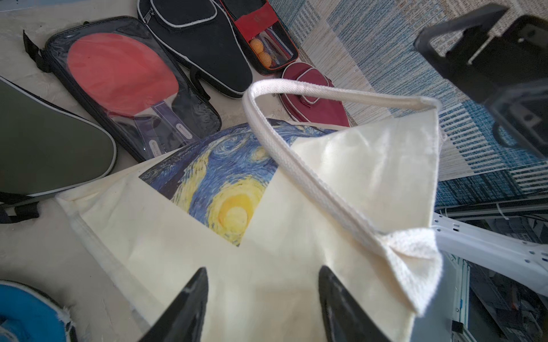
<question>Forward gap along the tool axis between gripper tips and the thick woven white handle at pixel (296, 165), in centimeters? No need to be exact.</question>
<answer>approximately 6 centimeters</answer>
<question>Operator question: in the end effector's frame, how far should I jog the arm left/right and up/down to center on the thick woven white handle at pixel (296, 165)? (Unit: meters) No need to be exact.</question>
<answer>right 0.02 meters; up 0.03 meters</answer>
